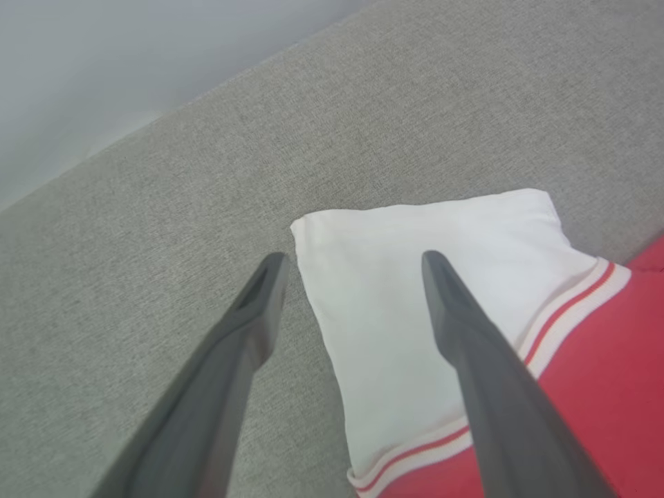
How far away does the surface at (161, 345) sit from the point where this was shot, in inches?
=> About 7.5 in.
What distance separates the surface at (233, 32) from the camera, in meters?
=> Maybe 0.371 m.
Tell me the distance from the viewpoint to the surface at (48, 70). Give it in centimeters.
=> Somewhere near 31.9 cm.
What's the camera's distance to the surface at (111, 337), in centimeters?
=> Estimated at 19.7 cm.
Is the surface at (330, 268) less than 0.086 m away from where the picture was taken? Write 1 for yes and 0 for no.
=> 0
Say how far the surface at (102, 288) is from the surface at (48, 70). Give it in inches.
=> Close to 9.9 in.
